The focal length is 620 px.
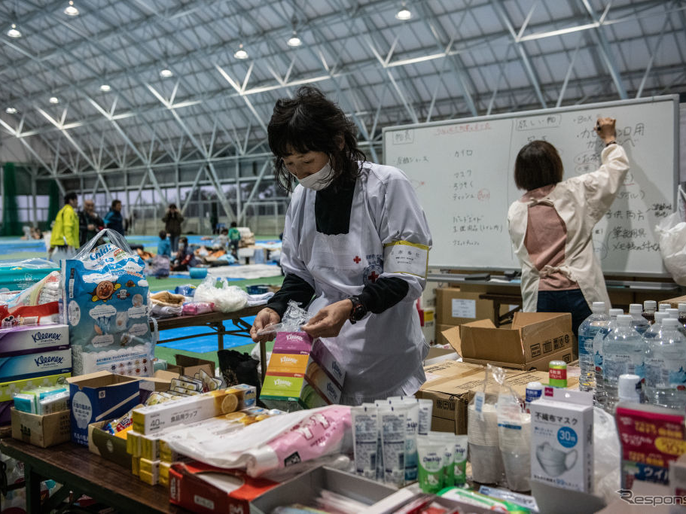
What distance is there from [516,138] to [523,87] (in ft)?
47.8

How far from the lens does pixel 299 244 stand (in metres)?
2.22

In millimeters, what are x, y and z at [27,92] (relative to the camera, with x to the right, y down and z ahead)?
(-14590, -7590, 28315)

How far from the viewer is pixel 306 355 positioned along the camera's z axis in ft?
5.80

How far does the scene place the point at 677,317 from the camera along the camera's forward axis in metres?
1.87

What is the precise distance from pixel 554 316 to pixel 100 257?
7.01 ft

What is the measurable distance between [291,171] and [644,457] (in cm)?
134

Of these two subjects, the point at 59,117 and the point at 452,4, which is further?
the point at 59,117

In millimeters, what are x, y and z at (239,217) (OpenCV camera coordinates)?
(-4591, -1761, 27269)

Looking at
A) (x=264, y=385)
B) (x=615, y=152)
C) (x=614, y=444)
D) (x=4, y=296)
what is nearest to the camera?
(x=614, y=444)

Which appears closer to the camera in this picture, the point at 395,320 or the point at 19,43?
the point at 395,320

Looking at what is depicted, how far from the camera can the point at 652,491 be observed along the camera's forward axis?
3.54 feet

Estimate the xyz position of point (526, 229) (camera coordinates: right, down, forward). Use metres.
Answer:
(1.12, -0.17, 3.82)

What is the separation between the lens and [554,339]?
3.03 metres

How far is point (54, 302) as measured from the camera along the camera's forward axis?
2.38 m

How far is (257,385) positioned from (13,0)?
20.7 metres

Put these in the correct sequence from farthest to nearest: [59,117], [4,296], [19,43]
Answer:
[59,117] > [19,43] > [4,296]

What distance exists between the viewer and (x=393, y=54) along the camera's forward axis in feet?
59.1

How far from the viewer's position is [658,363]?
1707 mm

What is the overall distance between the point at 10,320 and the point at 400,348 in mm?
1444

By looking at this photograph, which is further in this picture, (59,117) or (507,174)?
(59,117)

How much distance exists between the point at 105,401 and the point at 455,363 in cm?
170

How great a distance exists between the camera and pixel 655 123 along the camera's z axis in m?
4.02
